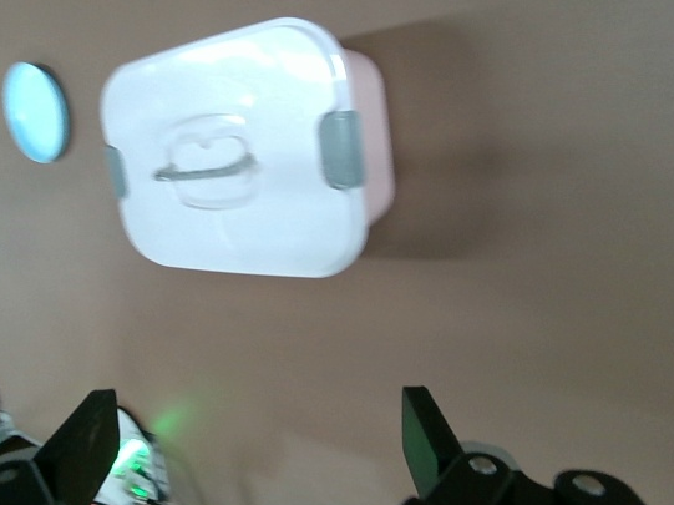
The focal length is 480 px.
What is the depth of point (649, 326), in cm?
44.5
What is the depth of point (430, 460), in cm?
11.6
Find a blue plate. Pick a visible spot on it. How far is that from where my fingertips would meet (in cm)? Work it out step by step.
Where the fingertips would meet: pixel (260, 397), depth ≈ 16.4 cm
Blue plate: pixel (35, 110), depth ≈ 92.9 cm
Ahead = object depth - fingertip depth = 92.9 - 16.4 = 76.5 cm
Right of the fingertips ≈ -48.6 cm
Down from the fingertips ≈ -27.5 cm
Distance = √(ahead² + right² + down²) = √(76.5² + (-48.6)² + (-27.5)²) = 94.7 cm
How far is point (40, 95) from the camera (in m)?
0.907
